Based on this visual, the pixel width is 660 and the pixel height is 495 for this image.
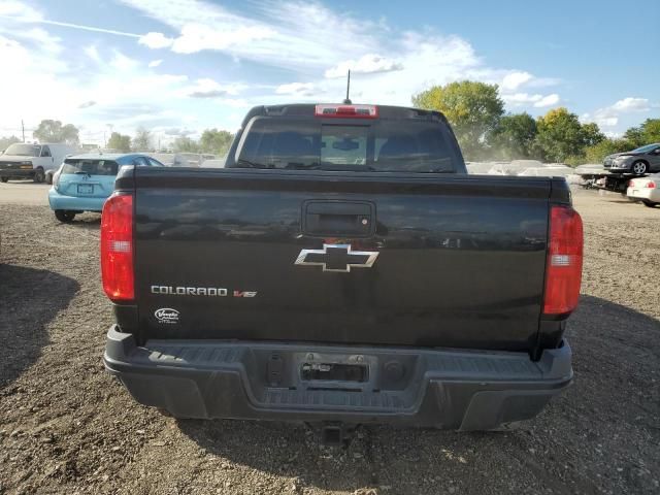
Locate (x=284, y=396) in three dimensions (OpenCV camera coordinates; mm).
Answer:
(-220, 714, 2332)

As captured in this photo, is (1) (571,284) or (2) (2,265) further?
(2) (2,265)

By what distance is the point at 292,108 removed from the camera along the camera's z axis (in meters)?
3.99

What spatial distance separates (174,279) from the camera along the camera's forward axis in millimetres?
2305

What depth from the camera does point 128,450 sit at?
9.22 feet

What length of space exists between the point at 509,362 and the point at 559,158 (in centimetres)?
7289

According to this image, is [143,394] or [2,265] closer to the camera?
[143,394]

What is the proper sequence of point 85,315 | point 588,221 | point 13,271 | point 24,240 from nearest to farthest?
point 85,315 < point 13,271 < point 24,240 < point 588,221

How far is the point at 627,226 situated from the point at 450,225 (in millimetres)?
12597

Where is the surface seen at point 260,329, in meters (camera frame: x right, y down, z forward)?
(-0.34, 0.40, 2.37)

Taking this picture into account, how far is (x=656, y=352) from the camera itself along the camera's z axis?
456 cm

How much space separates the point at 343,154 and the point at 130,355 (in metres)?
2.38

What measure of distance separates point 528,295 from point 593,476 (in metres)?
1.26

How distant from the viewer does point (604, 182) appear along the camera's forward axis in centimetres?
2025

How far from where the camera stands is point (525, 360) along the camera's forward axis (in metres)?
2.34

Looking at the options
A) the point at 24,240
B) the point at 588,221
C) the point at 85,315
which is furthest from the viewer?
the point at 588,221

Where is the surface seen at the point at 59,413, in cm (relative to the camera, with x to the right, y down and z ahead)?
(-176, 108, 317)

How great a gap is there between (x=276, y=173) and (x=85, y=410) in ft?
7.20

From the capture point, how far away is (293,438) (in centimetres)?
300

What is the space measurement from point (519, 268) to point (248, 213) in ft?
4.19

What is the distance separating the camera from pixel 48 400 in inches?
130

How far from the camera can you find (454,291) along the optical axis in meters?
2.28

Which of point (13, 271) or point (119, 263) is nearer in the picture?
point (119, 263)
